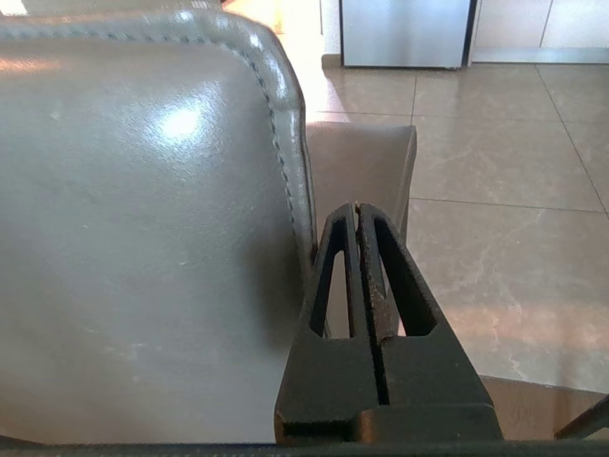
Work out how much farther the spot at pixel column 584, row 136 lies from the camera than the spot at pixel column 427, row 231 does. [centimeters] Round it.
The spot at pixel column 584, row 136 sits 27 centimeters further back.

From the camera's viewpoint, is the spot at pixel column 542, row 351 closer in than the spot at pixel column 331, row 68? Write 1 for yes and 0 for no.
1

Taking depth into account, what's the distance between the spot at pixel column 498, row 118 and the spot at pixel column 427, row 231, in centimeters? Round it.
Approximately 78 centimeters.

